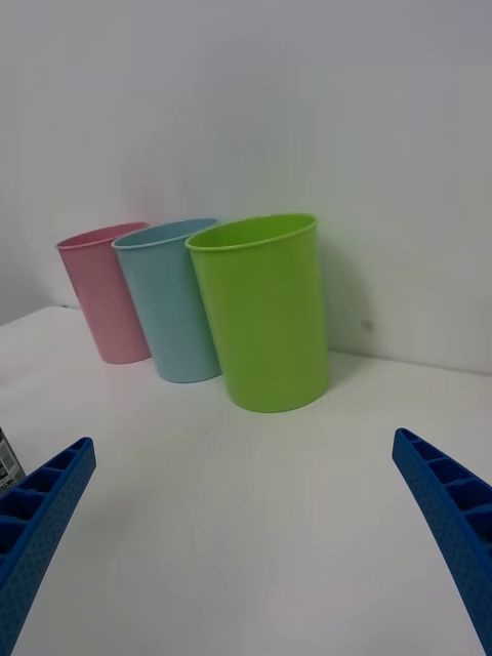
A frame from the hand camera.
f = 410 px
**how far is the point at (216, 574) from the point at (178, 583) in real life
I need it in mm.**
32 mm

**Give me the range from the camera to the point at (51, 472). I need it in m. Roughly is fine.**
0.11 m

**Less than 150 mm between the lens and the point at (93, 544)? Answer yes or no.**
no

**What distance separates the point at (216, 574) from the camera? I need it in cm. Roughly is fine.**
33 cm

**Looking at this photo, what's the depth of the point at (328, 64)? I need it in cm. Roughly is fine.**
46 cm

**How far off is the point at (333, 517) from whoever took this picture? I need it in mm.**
361 mm

